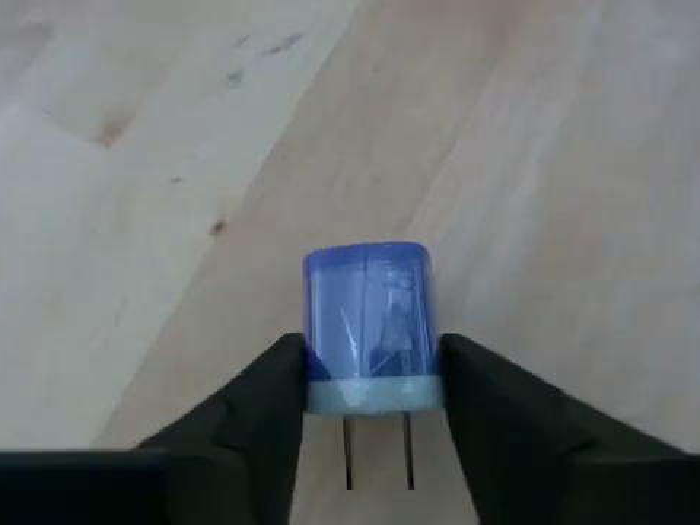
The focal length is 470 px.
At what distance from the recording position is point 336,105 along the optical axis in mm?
142

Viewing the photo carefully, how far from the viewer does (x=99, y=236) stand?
0.135m

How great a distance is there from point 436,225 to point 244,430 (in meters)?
0.084

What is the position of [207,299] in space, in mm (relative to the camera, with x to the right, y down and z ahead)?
(-39, 10, 128)

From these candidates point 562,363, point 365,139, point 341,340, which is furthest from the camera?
point 365,139

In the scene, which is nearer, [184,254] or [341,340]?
[341,340]

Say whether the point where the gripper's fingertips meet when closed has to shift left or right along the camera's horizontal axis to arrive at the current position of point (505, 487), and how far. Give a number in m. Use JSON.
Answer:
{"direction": "right", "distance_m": 0.020}

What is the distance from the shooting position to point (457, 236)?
12.8 cm

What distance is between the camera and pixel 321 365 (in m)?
0.095

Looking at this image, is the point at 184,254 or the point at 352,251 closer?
the point at 352,251

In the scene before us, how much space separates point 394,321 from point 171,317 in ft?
0.219

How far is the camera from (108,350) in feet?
0.413

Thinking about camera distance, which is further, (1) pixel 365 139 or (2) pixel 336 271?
(1) pixel 365 139

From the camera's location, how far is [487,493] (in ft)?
0.266

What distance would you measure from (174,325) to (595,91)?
135mm

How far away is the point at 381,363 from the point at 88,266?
9.4 centimetres

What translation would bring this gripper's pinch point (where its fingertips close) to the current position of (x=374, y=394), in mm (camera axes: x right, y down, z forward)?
(0, 5, -19)

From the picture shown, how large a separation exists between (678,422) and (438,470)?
2.24 inches

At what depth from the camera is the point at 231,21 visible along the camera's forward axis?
0.502 feet

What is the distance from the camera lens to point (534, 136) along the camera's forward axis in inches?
5.30

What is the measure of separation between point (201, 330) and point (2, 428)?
61 millimetres

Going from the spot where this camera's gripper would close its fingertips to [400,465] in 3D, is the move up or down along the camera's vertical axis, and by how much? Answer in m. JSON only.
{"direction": "down", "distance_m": 0.029}

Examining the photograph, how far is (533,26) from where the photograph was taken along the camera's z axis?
144 mm

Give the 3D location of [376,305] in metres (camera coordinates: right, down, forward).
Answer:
(0.005, 0.009, 0.095)

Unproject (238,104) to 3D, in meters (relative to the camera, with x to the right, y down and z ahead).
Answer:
(-0.035, -0.049, 0.144)

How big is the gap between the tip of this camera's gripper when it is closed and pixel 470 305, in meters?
0.031

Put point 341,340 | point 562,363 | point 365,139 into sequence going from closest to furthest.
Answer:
1. point 341,340
2. point 562,363
3. point 365,139
